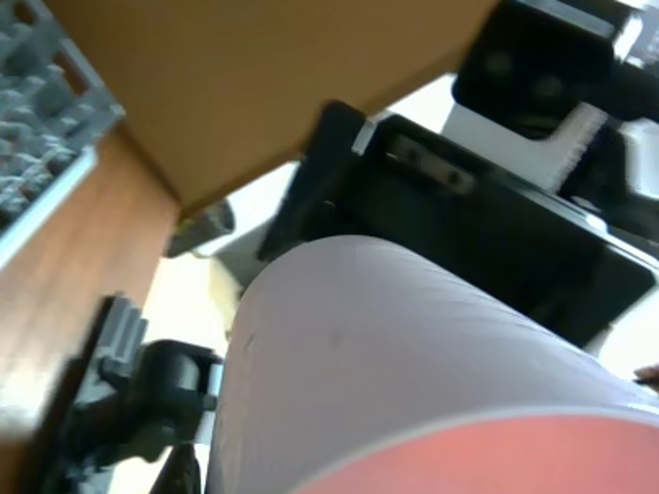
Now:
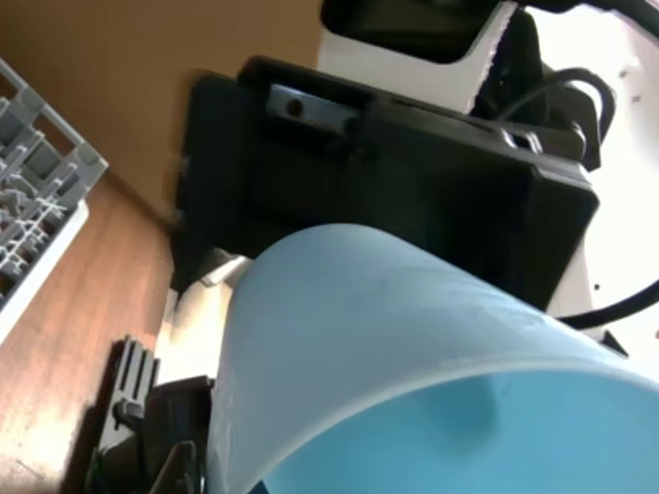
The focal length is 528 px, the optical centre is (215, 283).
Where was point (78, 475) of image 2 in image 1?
[52, 427]
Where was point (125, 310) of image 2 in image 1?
[119, 266]
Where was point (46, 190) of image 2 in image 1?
[55, 129]
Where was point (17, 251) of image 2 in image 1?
[18, 188]
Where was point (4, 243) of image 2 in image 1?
[3, 177]
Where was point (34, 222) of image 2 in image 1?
[38, 160]
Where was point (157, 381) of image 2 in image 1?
[143, 341]
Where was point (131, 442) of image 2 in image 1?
[111, 400]
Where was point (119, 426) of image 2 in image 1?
[99, 382]
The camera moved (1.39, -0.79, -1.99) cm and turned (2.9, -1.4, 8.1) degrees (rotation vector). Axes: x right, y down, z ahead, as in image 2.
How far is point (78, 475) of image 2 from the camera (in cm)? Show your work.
In image 1: (52, 427)
Lens distortion: small
With the camera's turn undone = (52, 427) rotated by (-2.9, 1.4, -8.1) degrees = (87, 476)
Disparity in x = 87 - 78 = 9 px, too small to triangulate
Depth ≈ 52.5 cm
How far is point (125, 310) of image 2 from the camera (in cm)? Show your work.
In image 1: (119, 266)
Lens distortion: small
With the camera's turn undone = (119, 266) rotated by (-2.9, 1.4, -8.1) degrees = (133, 305)
Disparity in x = 133 - 125 = 8 px, too small to triangulate
Depth ≈ 73.6 cm
